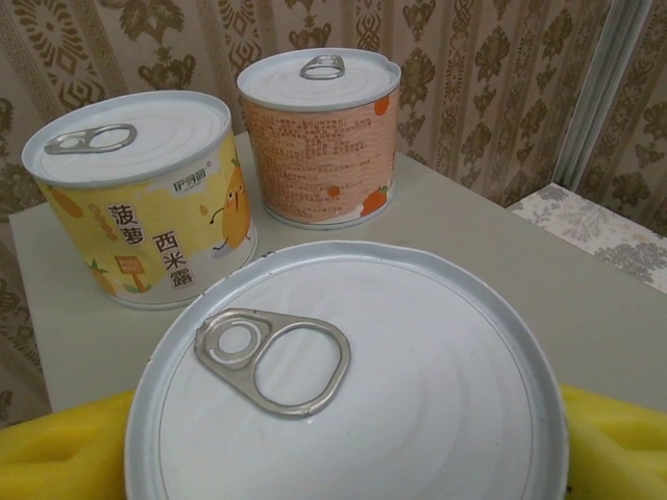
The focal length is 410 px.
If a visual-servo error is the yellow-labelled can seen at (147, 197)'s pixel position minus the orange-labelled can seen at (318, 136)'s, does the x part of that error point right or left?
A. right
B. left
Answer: B
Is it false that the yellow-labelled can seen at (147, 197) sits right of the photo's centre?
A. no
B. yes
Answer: B
